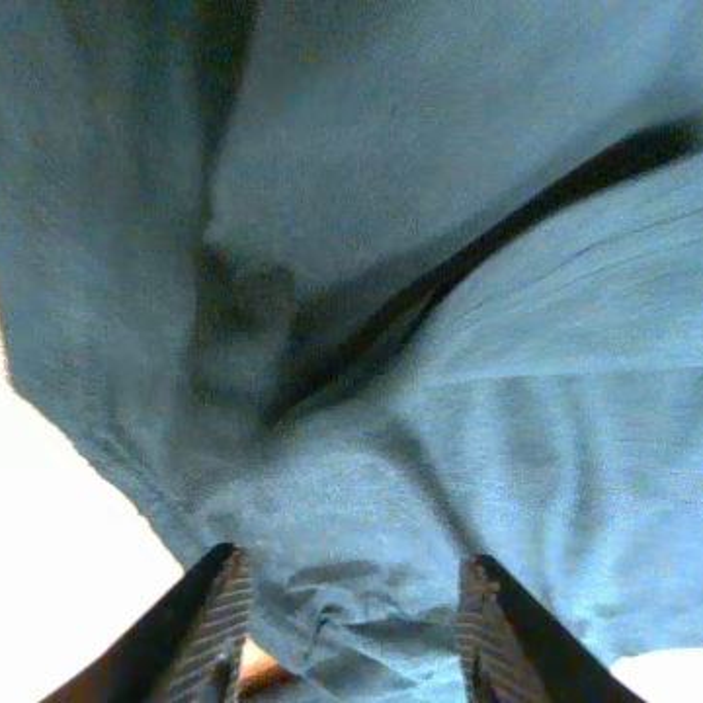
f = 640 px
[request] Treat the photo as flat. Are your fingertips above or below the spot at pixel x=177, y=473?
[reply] Below.
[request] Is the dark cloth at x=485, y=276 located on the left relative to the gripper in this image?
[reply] No.
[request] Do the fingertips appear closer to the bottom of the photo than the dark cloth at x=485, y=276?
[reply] Yes.
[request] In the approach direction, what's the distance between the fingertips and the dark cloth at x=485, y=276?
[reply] ~9.0 centimetres.
